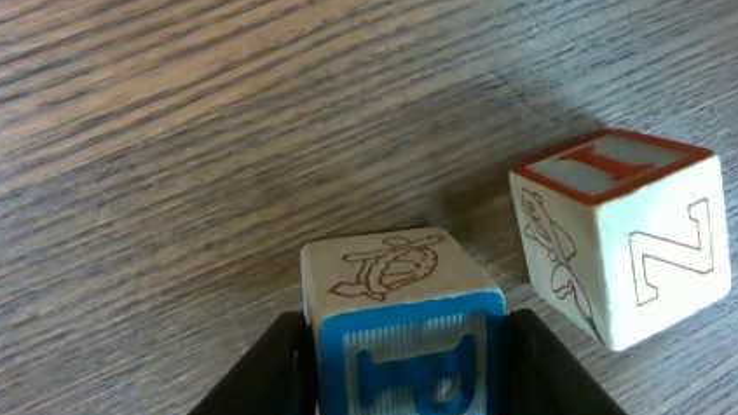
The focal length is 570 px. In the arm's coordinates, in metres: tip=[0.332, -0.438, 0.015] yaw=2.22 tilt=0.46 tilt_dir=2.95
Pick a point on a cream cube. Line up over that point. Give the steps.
Cream cube: pixel (616, 194)
Spot straight below the gripper: (405, 342)
Gap right in the image ≈ 0.037 m
Gap up in the image ≈ 0.024 m
Image right, in the arm's axes = (cos(yaw), sin(yaw)) = (cos(2.22), sin(2.22)) = (-0.605, 0.797)
Image up, in the arm's axes = (-sin(yaw), cos(yaw)) = (-0.797, -0.605)
Move = gap right × image right + gap up × image up = 0.037 × (-0.605, 0.797) + 0.024 × (-0.797, -0.605) = (-0.042, 0.015) m
Target = tip + move = (0.332, -0.438) + (-0.042, 0.015) = (0.290, -0.423) m
Length of the move = √((-0.042)² + 0.015²) = 0.045 m
Lined up before moving (within 0.02 m)? 0.045 ≥ 0.02, so no
